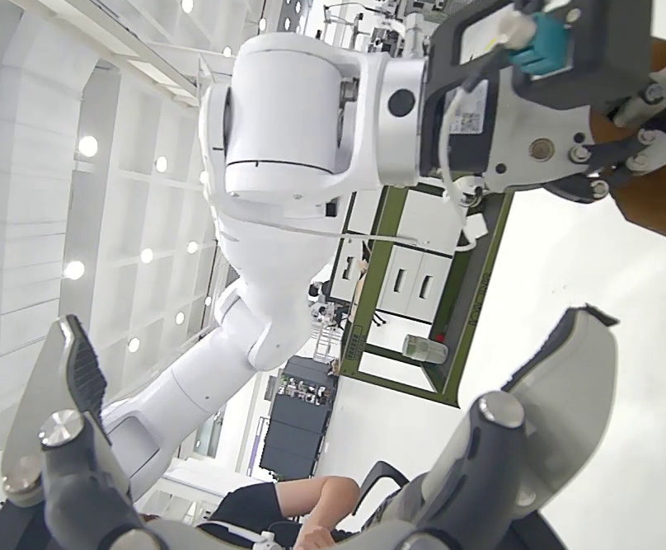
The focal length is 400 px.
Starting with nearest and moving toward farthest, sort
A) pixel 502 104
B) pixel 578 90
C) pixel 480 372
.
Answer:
pixel 578 90 → pixel 502 104 → pixel 480 372

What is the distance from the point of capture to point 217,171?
0.268m

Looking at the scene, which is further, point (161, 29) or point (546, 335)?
point (161, 29)

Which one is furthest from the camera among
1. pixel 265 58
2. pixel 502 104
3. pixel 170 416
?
pixel 170 416

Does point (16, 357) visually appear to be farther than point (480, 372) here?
Yes

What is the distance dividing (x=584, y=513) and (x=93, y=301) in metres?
5.296

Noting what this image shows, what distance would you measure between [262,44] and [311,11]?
7381mm

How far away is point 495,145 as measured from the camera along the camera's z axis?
22.0cm

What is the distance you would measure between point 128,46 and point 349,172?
4749mm

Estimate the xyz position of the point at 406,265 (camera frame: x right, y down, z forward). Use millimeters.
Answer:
(352, -40, 2030)

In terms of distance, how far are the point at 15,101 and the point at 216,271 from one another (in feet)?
13.639

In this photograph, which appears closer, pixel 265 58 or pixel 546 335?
pixel 265 58

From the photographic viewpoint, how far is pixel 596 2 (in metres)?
0.122

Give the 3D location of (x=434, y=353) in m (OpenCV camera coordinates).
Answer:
(0.340, 0.274, 1.385)

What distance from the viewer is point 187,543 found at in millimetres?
58

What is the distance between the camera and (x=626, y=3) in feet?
0.407

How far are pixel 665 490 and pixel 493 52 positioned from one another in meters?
0.336

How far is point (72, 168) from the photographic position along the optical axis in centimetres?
390.6

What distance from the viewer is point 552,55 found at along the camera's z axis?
0.129m

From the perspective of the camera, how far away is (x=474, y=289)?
49.97 inches

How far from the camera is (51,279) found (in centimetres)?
397.5

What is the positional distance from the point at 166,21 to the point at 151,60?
0.788 meters

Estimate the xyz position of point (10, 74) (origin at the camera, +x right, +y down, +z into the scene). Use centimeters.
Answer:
(-287.8, -179.9, 321.3)
